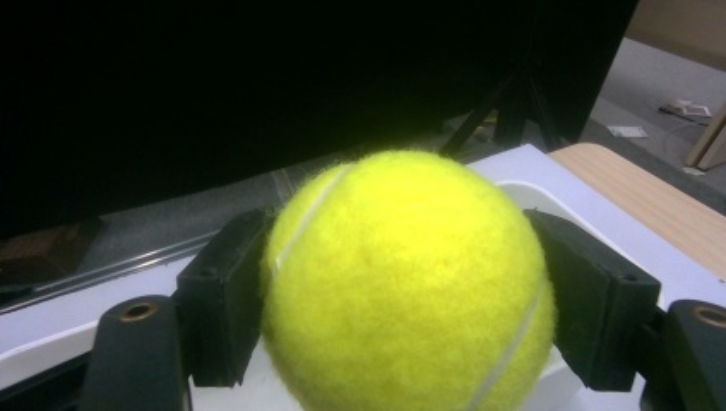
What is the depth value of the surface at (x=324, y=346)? 0.067 m.
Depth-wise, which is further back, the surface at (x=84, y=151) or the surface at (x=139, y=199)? The surface at (x=139, y=199).
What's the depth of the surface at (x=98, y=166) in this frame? 0.957 m.
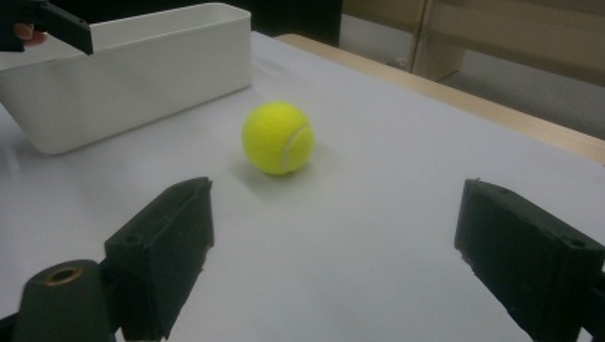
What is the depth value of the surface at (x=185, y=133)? 0.368 m.
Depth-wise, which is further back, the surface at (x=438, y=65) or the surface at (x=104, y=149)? The surface at (x=438, y=65).
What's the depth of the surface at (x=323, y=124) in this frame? 0.385 m.
